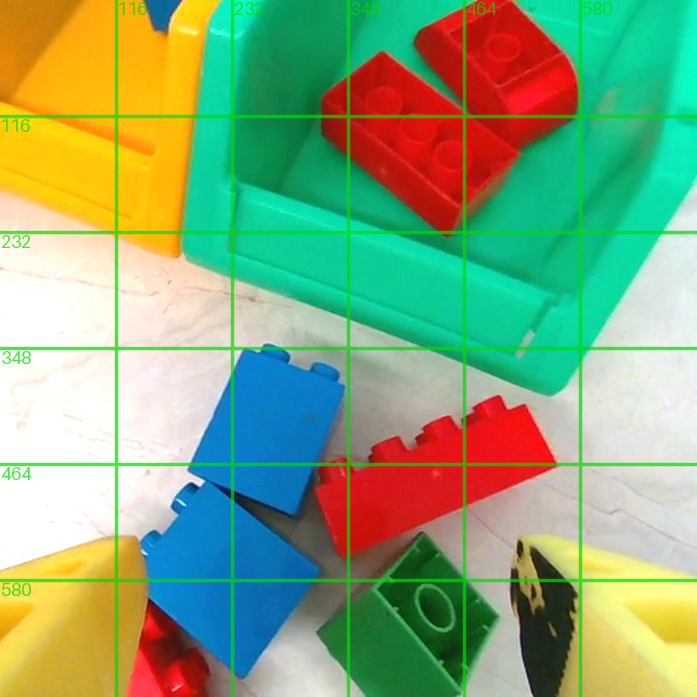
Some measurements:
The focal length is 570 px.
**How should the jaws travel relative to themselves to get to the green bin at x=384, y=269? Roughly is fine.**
right: 2 cm, then up: 2 cm, then forward: 9 cm

